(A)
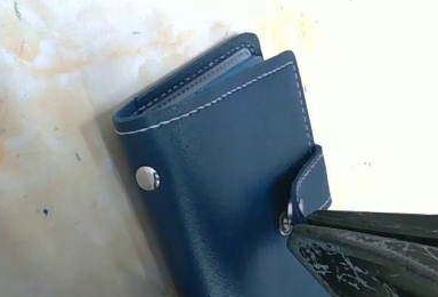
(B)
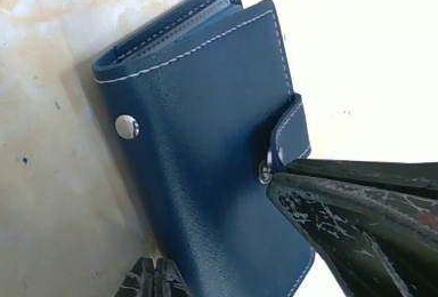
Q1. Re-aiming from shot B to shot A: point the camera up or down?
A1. up

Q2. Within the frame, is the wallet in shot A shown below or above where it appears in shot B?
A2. below

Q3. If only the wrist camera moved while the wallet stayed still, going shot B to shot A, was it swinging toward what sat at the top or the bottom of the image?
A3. the top

